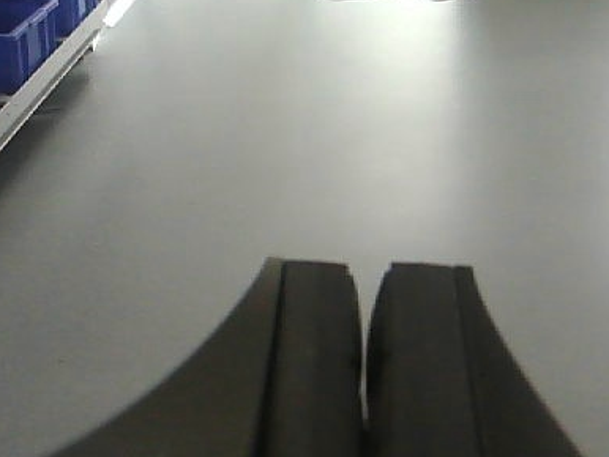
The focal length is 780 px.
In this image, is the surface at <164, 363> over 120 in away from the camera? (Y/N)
N
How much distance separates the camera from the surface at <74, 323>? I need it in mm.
It's 1542 mm away.
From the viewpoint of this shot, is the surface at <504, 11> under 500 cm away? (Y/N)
Y
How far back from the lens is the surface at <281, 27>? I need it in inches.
113.9 in from the camera.
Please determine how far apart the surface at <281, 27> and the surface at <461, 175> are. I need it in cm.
Around 129.7 cm, point to point.
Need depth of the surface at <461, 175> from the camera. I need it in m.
1.866 m from the camera.
